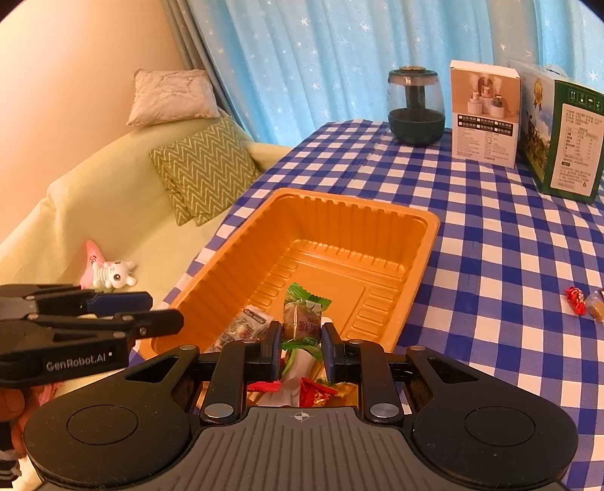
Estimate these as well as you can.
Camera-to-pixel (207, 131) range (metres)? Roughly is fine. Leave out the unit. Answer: 1.11
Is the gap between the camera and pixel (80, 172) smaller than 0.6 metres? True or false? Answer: false
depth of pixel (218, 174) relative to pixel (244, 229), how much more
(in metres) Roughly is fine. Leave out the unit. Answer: 0.80
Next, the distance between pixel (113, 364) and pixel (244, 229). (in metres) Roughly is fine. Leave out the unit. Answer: 0.24
